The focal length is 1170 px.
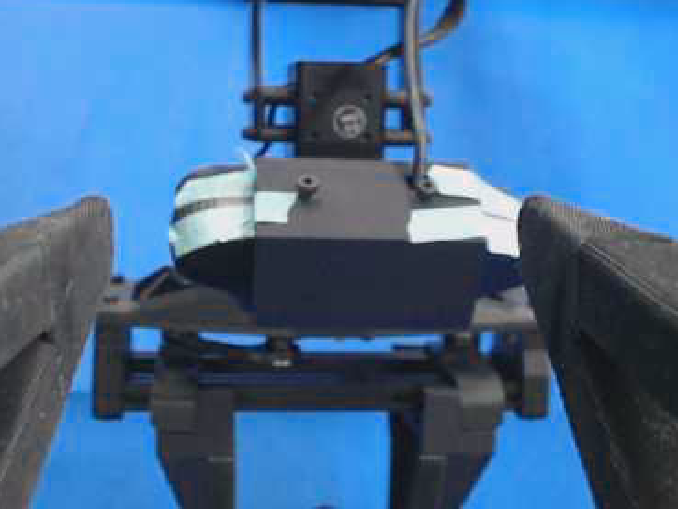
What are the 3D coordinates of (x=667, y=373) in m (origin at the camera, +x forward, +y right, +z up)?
(0.112, 0.031, -0.011)

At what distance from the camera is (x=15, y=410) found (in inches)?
5.39

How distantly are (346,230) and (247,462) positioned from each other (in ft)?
0.78

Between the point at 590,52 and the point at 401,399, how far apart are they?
14.48 inches

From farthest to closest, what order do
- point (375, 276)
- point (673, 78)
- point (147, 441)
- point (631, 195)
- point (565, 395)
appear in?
point (673, 78) → point (631, 195) → point (147, 441) → point (375, 276) → point (565, 395)

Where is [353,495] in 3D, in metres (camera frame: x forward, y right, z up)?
(0.471, 0.006, -0.095)

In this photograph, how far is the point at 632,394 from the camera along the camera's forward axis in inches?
5.45

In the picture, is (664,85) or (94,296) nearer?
(94,296)

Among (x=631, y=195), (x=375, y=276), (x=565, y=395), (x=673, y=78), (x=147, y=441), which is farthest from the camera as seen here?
(x=673, y=78)

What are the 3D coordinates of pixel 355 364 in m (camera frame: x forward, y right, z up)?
(0.338, 0.005, -0.031)

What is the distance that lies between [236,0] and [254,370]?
36.4cm

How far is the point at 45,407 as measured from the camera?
143 mm

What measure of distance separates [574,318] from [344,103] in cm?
18.1

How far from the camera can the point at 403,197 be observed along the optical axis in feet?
0.89

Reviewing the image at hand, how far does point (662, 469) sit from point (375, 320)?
144 millimetres

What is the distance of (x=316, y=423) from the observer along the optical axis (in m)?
0.49

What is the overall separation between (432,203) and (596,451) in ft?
0.45

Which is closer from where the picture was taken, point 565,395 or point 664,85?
point 565,395

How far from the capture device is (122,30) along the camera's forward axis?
630 mm

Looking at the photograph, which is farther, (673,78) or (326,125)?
(673,78)

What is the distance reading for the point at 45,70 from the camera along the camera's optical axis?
0.61 meters

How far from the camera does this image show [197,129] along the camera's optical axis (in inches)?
23.13

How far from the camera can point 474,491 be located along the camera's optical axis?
477 mm
